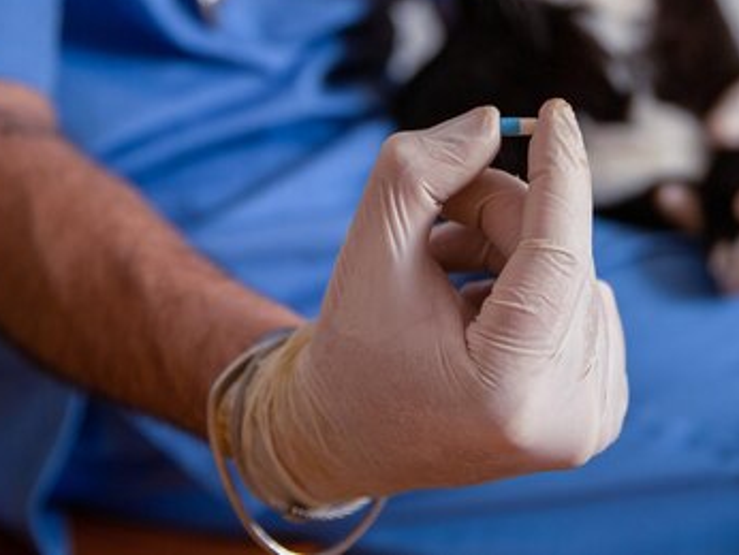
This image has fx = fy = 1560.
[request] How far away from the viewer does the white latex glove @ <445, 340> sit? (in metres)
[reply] 0.582
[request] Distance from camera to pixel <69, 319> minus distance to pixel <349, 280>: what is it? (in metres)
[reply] 0.224
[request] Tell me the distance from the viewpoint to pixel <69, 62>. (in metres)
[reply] 1.060
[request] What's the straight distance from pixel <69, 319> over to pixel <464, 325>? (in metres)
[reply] 0.312
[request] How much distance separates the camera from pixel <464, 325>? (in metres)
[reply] 0.587
